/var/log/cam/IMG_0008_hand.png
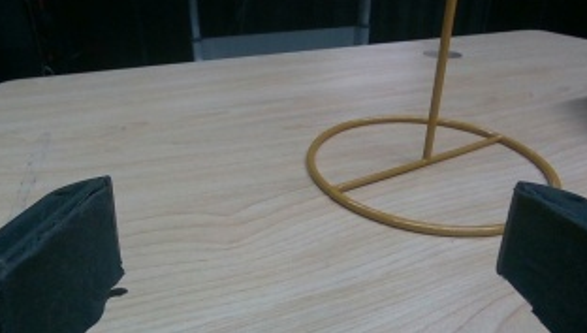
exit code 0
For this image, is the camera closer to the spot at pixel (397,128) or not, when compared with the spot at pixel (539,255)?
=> Nope
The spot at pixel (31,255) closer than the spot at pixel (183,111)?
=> Yep
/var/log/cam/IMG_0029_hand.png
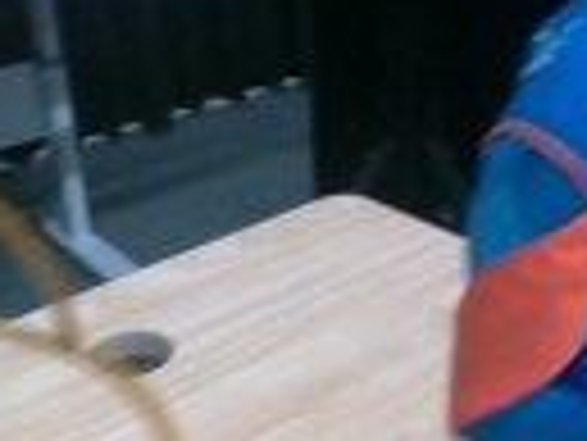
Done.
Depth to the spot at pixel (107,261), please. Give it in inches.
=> 75.5
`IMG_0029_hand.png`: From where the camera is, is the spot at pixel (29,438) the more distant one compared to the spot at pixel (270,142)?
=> Nope
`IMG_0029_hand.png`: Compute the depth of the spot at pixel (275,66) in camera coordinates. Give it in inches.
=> 108.0
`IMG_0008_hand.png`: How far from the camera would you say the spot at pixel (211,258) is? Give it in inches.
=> 7.8
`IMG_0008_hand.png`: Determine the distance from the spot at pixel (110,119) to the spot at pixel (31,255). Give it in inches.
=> 13.1
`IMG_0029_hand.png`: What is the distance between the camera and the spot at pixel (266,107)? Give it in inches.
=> 109.3
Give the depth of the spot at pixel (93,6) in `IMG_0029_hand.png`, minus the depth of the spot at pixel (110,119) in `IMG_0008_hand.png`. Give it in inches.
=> 78.6
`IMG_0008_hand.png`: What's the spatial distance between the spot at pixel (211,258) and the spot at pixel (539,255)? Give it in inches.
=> 5.9
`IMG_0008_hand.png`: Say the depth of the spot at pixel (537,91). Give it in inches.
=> 16.8
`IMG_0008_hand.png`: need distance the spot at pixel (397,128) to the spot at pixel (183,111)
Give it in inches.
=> 7.6
